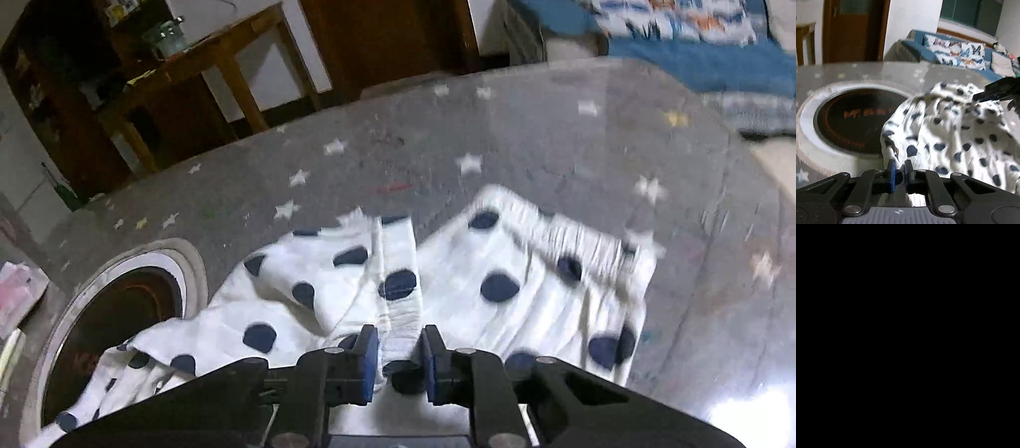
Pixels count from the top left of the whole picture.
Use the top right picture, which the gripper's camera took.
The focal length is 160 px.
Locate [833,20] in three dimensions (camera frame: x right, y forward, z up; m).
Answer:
(-1.006, 1.801, 1.303)

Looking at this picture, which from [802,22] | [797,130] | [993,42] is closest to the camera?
[797,130]

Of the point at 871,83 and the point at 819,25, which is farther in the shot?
the point at 819,25

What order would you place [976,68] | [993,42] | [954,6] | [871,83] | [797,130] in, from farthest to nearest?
[993,42]
[954,6]
[976,68]
[871,83]
[797,130]

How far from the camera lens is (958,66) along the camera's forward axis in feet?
6.776

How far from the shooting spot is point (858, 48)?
218.3cm

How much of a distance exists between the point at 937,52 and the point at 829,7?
5.052ft

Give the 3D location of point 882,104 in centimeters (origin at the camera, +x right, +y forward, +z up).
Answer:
(-5.7, 36.3, 1.8)

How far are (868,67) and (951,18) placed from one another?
2.992m

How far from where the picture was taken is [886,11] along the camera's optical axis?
1801 mm

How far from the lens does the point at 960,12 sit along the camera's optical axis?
2.709 metres

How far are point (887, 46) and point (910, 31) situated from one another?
0.395 m

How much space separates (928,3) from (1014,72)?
207.5 centimetres

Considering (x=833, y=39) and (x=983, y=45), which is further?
(x=983, y=45)

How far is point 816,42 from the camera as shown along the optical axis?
172.4 cm

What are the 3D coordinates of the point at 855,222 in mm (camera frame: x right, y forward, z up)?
(-20, 48, -42)

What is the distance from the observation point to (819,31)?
166.5 centimetres

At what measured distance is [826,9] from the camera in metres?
1.531

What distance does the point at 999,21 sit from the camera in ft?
9.668

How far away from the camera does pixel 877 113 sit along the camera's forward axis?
1.077ft

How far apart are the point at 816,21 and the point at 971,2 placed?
116.06 inches

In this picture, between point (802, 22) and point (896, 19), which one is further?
point (896, 19)

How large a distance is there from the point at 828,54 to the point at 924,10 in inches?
58.04
